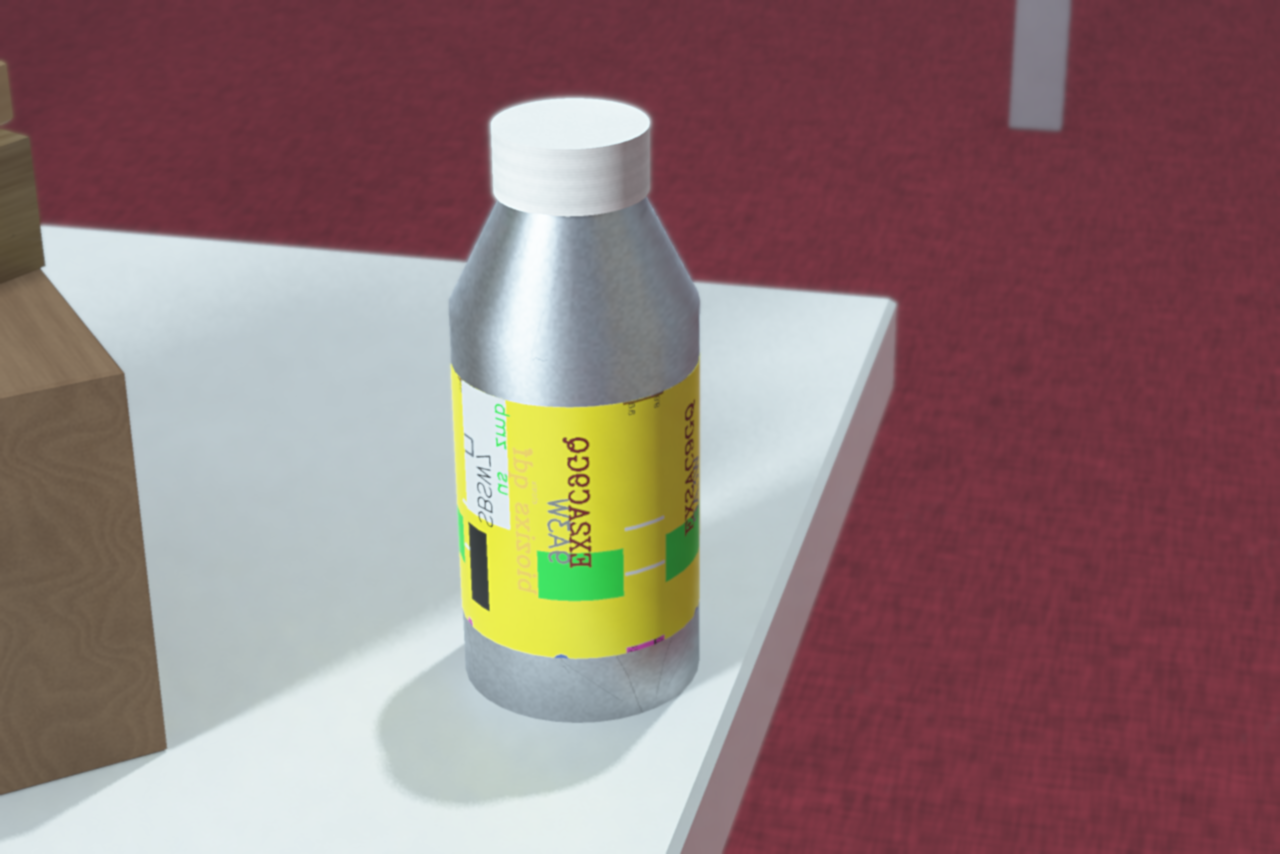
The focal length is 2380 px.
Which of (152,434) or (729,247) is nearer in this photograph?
(152,434)

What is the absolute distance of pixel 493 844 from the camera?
1.438ft

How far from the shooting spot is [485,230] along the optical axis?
0.452 metres

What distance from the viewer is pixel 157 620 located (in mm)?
513

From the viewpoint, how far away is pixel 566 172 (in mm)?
434

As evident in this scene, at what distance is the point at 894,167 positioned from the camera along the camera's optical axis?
3.047 metres

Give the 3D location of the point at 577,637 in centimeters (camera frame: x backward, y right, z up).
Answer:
(-46.6, -1.2, -4.1)

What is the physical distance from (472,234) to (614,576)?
2.407 m

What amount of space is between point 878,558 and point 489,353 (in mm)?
1694

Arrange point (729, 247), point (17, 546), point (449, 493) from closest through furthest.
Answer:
1. point (17, 546)
2. point (449, 493)
3. point (729, 247)

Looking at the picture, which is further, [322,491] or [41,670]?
[322,491]

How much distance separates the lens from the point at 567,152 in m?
0.433

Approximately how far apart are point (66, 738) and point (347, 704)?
5.7 centimetres

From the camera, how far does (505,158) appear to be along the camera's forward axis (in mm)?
439

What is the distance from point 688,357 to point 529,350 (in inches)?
1.30

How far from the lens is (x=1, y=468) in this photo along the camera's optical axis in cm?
42.7

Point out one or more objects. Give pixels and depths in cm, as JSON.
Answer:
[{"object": "bottle", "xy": [577, 425], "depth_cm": 44.6}]

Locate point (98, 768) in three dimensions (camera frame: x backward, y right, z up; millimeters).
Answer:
(-461, -105, -66)
